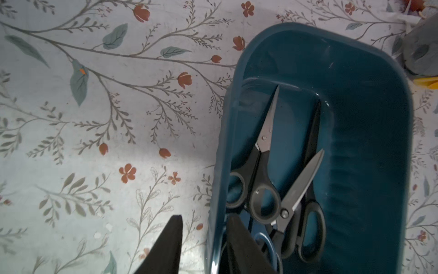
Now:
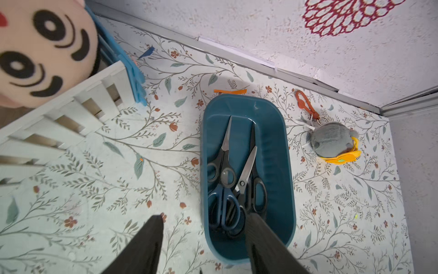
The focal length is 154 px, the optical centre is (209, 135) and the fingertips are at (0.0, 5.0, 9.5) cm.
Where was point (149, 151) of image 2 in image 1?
[98, 58]
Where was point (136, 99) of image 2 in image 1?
out of view
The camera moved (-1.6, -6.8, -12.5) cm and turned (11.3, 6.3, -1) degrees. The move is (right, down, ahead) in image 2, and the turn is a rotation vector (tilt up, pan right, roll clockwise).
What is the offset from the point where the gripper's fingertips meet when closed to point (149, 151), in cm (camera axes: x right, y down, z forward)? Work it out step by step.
In image 1: (98, 58)
Lens distortion: small
With the camera's turn undone = (98, 58) rotated by (-11.3, -6.3, 1) degrees = (82, 86)
Shift in x = 82 − 149 = -67 px
Pixels from centre = 82 − 209 = -127 px
Depth = (focal length × move right − pixels from centre × move ahead) ÷ shift = (154 × (-1.6) − (-127) × (-12.5)) ÷ (-67) = (-246.4 − 1587.5) ÷ (-67) = -1833.9 ÷ (-67) = 27.4 cm
Right of the camera ≈ -10.6 cm
Down from the camera ≈ 2.7 cm
From the fingertips = (right, down, depth) − fingertips = (-10.6, 2.7, 27.4) − (0.0, 5.0, 9.5) = (-10.6, -2.3, 17.9) cm
Between the fingers? no
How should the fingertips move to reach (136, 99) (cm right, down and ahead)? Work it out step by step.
In image 1: out of view, so can't triangulate
Depth by eye ≈ 26.5 cm
Right of the camera ≈ -12.4 cm
Down from the camera ≈ -5.9 cm
From the fingertips = (right, down, depth) − fingertips = (-12.4, -5.9, 26.5) − (0.0, 5.0, 9.5) = (-12.4, -10.9, 17.0) cm
Between the fingers? no
